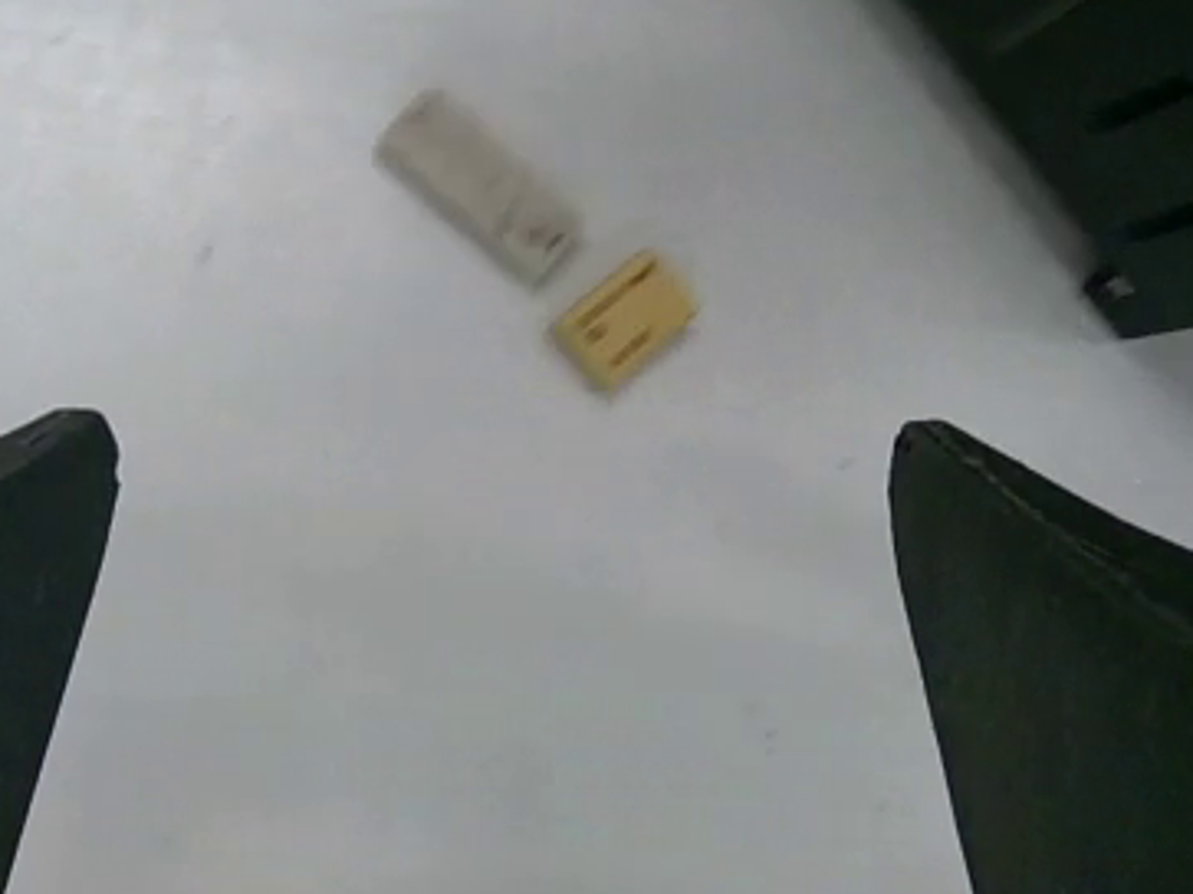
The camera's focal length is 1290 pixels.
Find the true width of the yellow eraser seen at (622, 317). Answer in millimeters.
24 millimeters
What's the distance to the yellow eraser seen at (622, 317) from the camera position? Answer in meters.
0.332 meters
